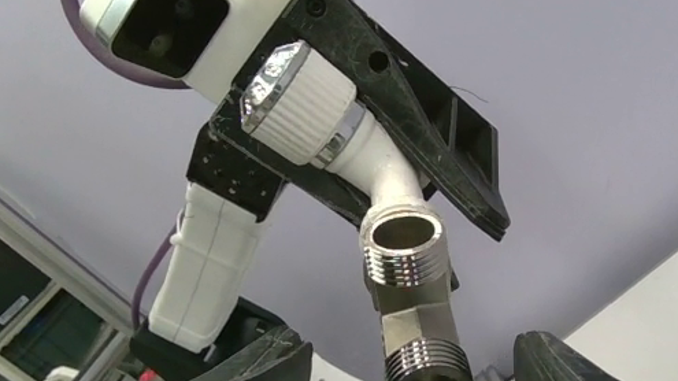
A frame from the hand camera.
Q: Relative to the gripper, how far over to the left or right is the metal fitting seen at (402, 235)? Answer in inches. Positive means right.
A: -0.1
Q: Guess how far the metal fitting seen at (402, 235) is from the lens. Answer in inches.
A: 6.6
